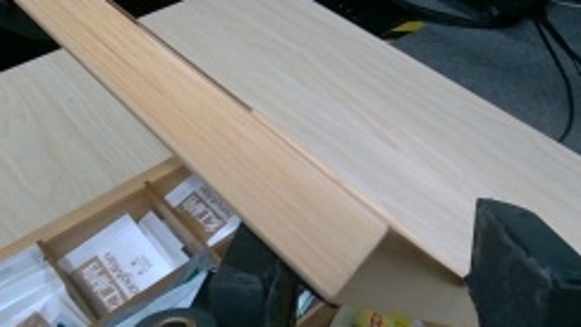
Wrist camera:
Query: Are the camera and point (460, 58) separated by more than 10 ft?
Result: no
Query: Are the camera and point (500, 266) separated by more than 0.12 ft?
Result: yes
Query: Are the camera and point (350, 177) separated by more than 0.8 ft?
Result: yes
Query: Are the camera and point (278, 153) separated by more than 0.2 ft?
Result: yes
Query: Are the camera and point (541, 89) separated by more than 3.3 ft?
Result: yes
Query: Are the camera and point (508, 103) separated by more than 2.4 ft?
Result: yes
